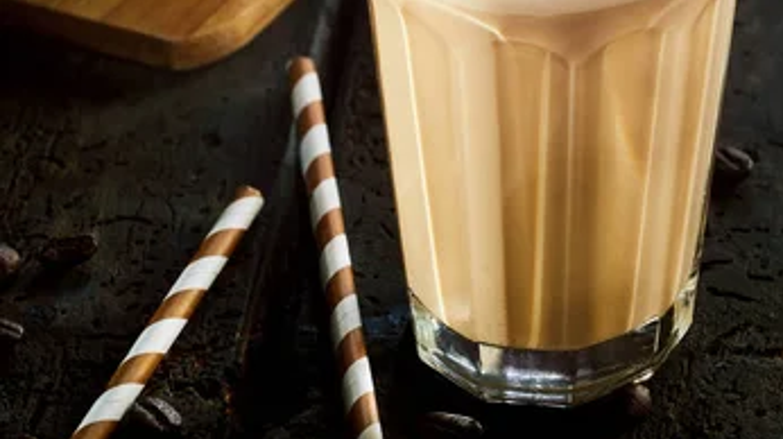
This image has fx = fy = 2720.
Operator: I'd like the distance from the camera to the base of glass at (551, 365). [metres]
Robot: 0.614 metres
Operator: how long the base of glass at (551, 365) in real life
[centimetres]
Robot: 5.7 centimetres
